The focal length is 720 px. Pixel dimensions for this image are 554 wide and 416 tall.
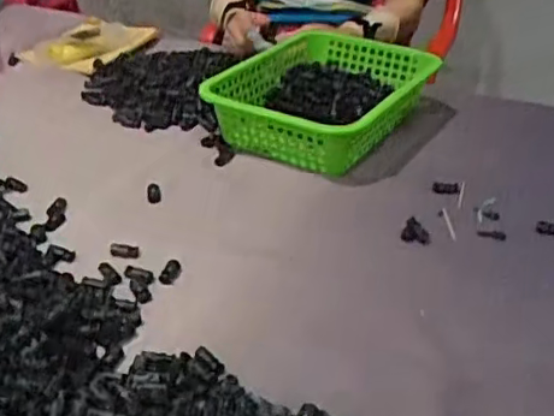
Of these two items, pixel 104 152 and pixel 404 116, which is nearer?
pixel 104 152

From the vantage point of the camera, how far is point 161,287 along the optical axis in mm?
666

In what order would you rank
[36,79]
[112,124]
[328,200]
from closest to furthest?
[328,200]
[112,124]
[36,79]

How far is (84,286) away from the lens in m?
0.639

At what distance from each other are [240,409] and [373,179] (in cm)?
38.1

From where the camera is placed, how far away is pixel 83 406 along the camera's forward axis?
19.05 inches

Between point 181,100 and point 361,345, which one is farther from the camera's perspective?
point 181,100

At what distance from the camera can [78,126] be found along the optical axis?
93.7 cm

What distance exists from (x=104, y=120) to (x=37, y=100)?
4.54 inches

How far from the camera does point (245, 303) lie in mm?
673

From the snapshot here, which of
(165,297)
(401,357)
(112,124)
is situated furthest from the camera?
(112,124)

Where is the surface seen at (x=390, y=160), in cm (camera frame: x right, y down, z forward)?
(14.0, -5.9, 87.9)

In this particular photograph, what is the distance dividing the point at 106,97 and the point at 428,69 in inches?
17.43

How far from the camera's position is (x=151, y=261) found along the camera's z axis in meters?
0.682

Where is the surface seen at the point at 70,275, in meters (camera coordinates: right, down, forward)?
(-0.189, 0.062, 0.659)

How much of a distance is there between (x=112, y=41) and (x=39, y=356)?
2.290 feet

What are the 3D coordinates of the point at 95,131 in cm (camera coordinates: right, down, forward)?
(-23.5, -9.9, 93.3)

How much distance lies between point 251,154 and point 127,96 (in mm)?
228

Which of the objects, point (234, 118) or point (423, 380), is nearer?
point (423, 380)

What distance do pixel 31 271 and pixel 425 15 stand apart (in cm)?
96.4

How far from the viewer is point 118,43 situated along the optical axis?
1.132 meters

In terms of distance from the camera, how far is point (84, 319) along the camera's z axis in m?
0.596

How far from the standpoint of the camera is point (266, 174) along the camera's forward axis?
82.0cm
